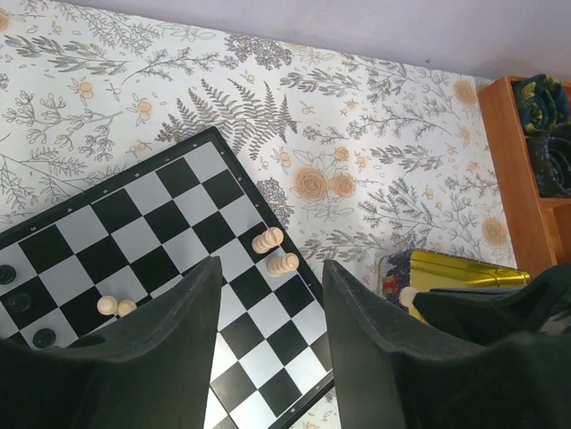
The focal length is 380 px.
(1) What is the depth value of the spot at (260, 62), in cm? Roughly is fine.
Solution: Roughly 45 cm.
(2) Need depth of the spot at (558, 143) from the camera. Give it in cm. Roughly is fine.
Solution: Depth: 50 cm.
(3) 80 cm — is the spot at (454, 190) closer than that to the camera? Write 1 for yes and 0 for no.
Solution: 1
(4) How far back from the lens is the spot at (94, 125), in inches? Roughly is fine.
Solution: Around 15 in.
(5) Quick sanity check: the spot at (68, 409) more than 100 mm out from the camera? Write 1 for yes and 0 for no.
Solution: 0
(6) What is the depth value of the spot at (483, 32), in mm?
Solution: 481 mm or so.
